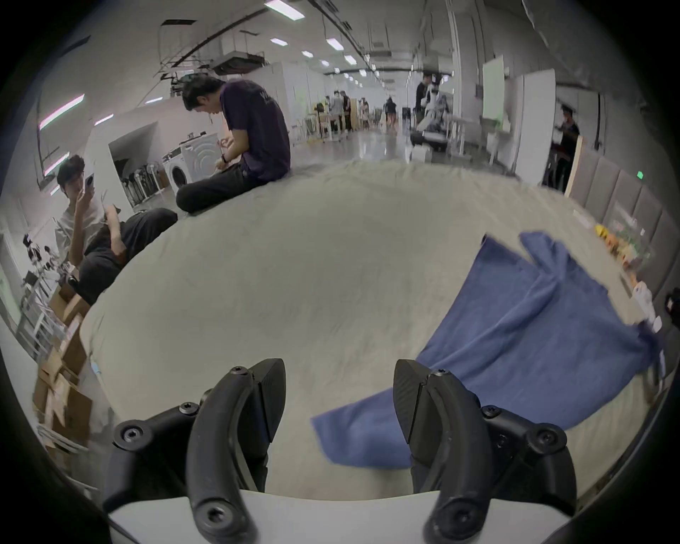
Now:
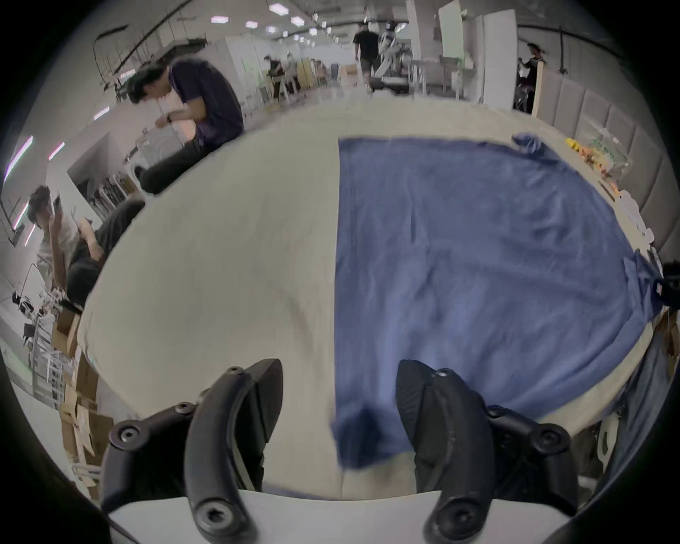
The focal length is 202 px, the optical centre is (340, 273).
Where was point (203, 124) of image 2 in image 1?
[248, 155]
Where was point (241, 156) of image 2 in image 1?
[284, 209]
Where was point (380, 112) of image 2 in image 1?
[424, 189]
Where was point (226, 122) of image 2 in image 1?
[272, 159]
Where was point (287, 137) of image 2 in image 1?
[332, 200]
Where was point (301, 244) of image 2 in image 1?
[341, 353]
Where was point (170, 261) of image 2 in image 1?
[202, 314]
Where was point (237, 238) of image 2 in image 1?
[278, 323]
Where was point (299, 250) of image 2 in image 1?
[338, 358]
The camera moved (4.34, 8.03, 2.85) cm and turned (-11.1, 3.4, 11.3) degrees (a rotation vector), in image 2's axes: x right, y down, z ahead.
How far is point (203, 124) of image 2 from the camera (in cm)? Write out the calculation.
Match in image 1: (248, 155)
Lens distortion: too large to triangulate
Depth ~ 56.1 cm
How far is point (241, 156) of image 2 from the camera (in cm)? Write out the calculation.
Match in image 1: (284, 209)
Lens distortion: too large to triangulate
Depth ~ 44.9 cm
